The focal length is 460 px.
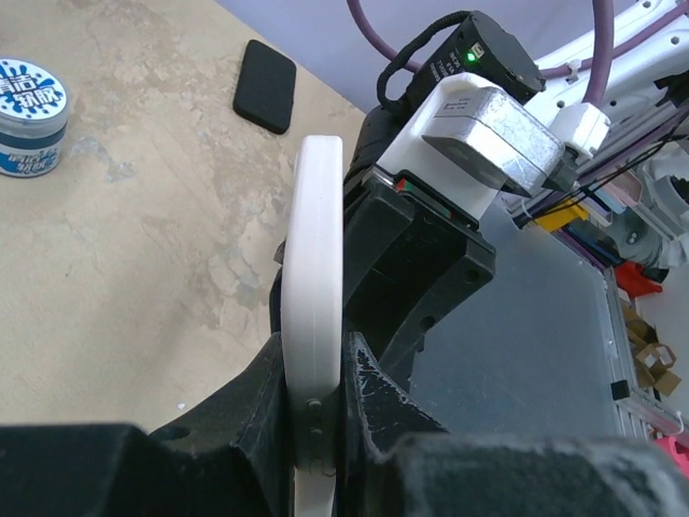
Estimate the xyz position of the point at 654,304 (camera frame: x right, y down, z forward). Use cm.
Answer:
(198.4, 29.4, 293.2)

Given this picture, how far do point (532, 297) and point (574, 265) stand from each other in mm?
212

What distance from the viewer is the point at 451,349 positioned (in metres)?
0.574

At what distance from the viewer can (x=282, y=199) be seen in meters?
0.541

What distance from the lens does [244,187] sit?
516 millimetres

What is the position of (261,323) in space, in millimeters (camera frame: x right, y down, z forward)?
(-81, 63, 446)

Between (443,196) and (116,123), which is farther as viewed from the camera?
(116,123)

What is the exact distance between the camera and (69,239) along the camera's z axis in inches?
15.03

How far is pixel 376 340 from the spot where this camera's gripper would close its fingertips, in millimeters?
86

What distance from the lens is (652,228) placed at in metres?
1.390

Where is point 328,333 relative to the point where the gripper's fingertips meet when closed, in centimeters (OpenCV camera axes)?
(0.4, -1.1, -5.5)

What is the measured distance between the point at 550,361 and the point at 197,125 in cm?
58.7

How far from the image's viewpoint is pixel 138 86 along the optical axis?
500 mm

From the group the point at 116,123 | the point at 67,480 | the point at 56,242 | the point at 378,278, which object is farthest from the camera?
the point at 116,123

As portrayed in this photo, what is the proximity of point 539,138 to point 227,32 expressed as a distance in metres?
0.580

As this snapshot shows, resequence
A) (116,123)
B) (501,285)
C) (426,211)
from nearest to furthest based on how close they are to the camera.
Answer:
(426,211) → (116,123) → (501,285)

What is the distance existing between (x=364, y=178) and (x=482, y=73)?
8.5 cm

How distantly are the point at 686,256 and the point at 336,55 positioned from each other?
137.0 centimetres

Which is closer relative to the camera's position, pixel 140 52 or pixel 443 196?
pixel 443 196

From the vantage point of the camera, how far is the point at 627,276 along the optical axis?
2.955m

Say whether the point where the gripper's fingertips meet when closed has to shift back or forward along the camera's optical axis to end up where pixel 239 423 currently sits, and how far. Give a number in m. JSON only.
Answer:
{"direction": "back", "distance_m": 0.072}

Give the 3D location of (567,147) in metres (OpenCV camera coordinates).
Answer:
(0.088, -0.044, 0.183)

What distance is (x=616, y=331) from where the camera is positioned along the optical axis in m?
0.854

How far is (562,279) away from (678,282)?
265.9 centimetres

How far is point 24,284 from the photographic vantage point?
0.346m

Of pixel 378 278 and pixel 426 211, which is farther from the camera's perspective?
pixel 378 278

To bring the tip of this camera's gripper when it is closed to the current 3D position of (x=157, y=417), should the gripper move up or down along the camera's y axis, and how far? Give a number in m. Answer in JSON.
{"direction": "down", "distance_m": 0.096}
